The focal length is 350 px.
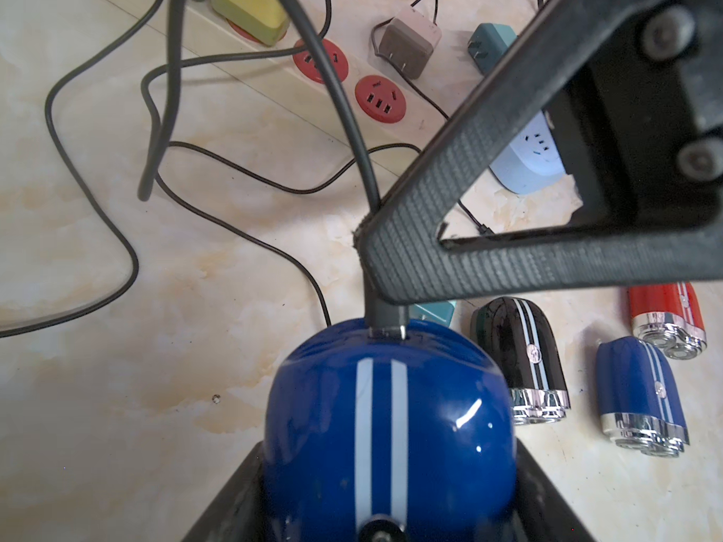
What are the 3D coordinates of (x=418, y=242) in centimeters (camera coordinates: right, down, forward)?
(1.1, -0.5, 6.6)

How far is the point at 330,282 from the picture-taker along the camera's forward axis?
8.24 inches

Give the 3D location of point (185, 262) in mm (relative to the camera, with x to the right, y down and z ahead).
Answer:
(-89, -4, 186)

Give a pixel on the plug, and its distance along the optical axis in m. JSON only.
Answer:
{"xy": [385, 318], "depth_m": 0.075}

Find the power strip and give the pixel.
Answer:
[303, 96]

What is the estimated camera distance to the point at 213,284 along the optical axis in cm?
18.6

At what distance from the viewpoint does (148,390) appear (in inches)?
6.33

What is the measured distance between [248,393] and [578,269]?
0.15m

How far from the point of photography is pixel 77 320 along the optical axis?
0.530 ft

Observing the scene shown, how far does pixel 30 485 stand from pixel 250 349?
8.8cm

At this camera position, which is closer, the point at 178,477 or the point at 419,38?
the point at 178,477

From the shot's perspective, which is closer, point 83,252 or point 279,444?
point 279,444

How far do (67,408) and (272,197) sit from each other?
0.435 ft

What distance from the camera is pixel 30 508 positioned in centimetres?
13.6

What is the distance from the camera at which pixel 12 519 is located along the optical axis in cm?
13.4

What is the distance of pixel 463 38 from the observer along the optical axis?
362 millimetres

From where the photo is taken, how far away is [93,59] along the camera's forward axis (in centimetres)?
20.9

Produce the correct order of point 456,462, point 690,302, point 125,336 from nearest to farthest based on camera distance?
1. point 456,462
2. point 125,336
3. point 690,302

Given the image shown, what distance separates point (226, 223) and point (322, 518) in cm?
16.1
